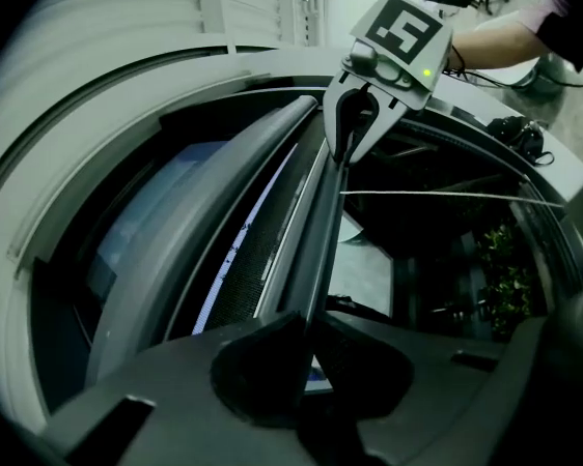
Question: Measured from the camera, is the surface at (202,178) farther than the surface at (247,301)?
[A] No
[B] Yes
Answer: [B]

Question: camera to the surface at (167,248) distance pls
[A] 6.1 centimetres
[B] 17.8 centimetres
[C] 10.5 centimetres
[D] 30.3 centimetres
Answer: [C]

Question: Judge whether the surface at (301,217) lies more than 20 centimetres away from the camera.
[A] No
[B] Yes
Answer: [A]

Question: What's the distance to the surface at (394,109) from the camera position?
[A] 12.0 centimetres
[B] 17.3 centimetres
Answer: [A]

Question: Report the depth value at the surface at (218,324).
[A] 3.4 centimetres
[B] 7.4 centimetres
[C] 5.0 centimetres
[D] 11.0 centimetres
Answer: [D]

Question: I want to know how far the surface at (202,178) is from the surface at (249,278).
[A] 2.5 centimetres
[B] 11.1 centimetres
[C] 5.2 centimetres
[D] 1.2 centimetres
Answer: [B]

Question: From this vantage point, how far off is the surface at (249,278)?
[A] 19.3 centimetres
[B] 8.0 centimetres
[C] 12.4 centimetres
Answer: [C]

